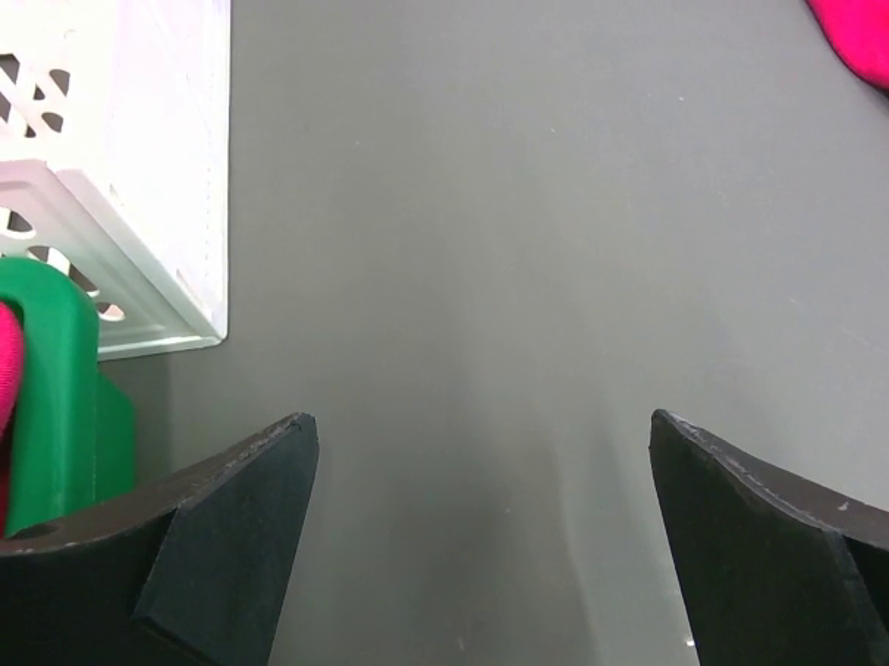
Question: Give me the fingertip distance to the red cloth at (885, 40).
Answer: I'd put it at 289 mm.

